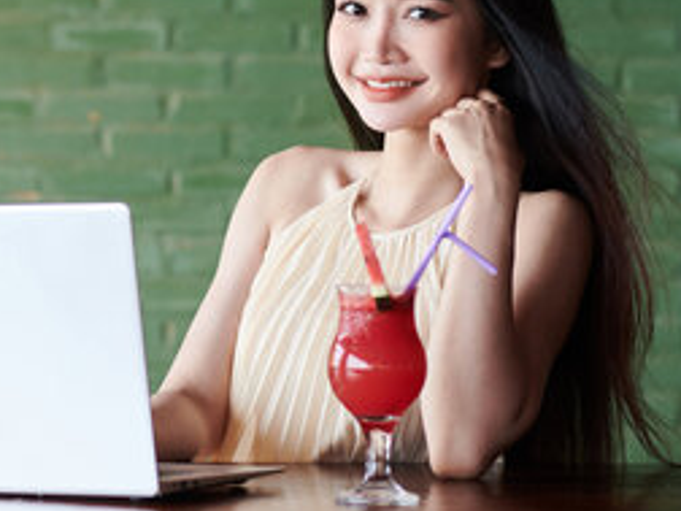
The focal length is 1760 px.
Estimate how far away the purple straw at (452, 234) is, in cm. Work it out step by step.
Endpoints: (403, 290), (492, 263)
Physical span ≈ 9.7 cm
Span in pixels = √((492 − 403)² + (290 − 263)²) = 93 px
Distance = focal length × physical span / span in pixels = 1760 × 9.7 / 93 = 183.6 cm
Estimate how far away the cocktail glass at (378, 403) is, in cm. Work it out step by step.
Endpoints: (367, 284), (367, 506)
Physical span ≈ 19.7 cm
Span in pixels = 506 − 284 = 222 px
Distance = focal length × physical span / span in pixels = 1760 × 19.7 / 222 = 156.2 cm
